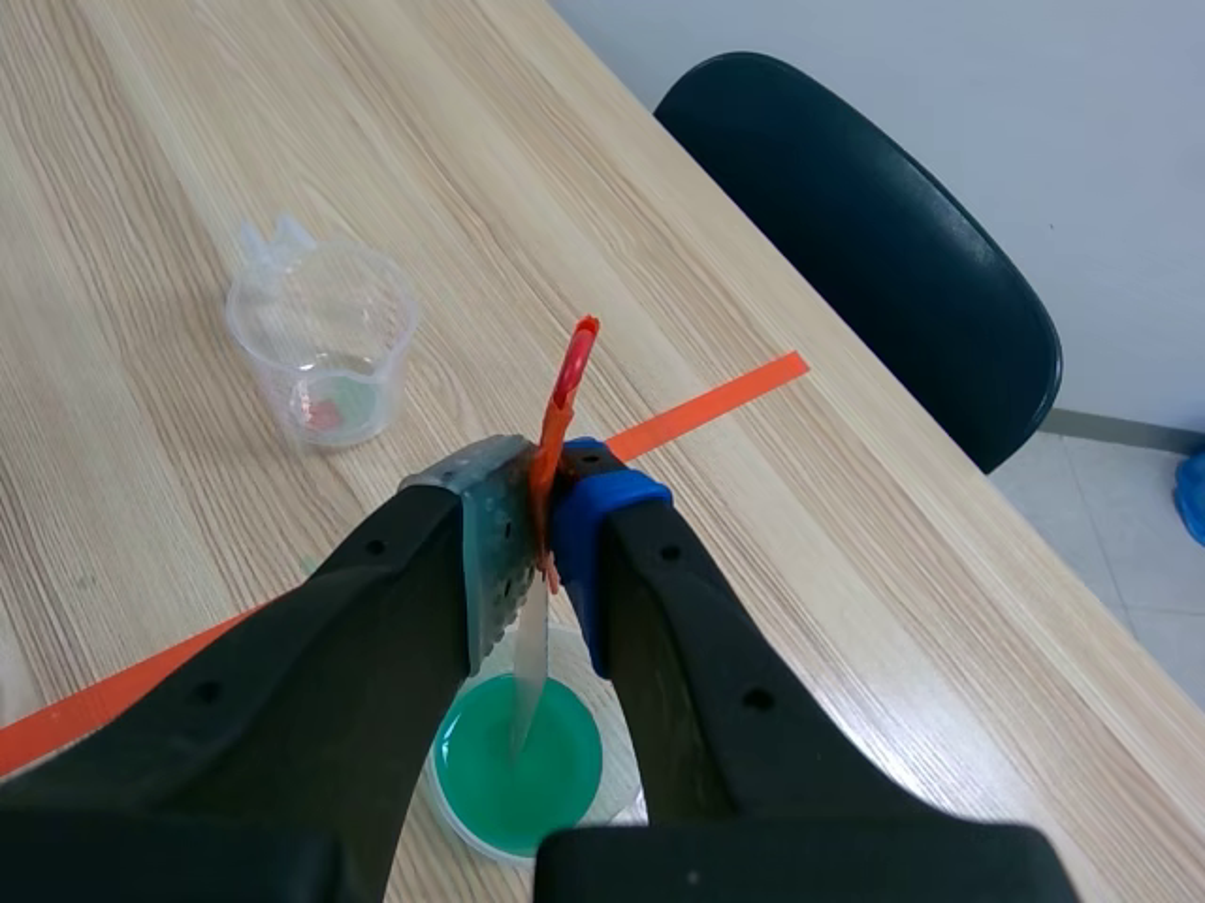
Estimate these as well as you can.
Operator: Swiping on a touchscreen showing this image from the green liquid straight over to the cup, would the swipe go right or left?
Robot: Left.
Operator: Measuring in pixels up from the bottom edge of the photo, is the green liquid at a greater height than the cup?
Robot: No.
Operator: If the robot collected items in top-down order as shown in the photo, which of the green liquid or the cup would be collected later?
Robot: The green liquid.
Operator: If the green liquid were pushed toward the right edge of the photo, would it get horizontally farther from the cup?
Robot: Yes.
